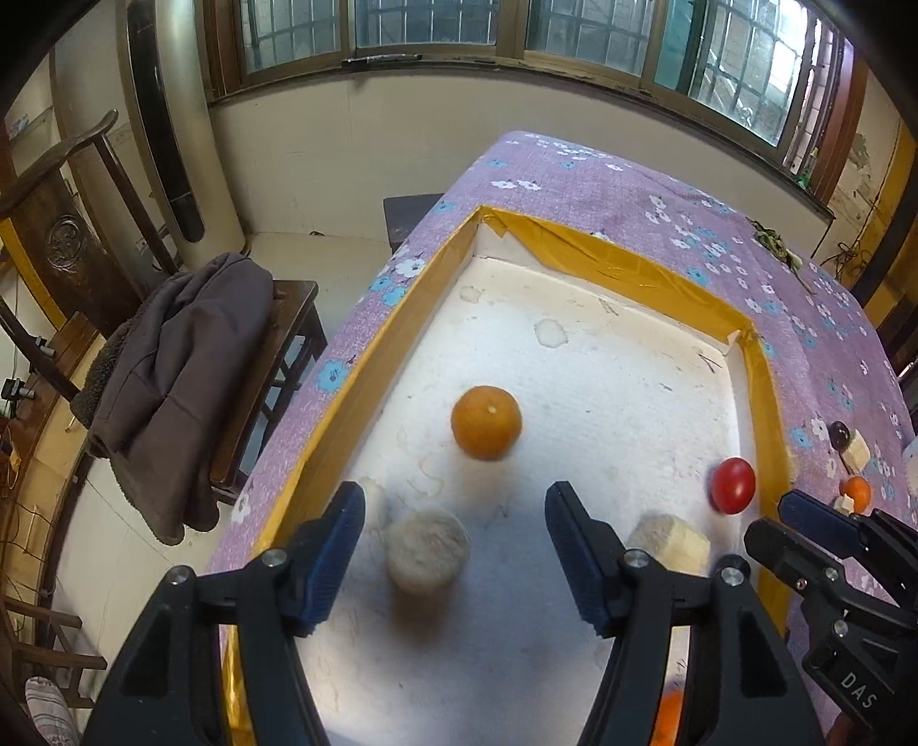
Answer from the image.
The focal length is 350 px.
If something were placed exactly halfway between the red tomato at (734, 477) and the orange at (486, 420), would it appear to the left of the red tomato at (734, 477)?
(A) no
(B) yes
(B)
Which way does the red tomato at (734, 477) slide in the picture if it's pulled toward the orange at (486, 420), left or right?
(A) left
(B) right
(A)
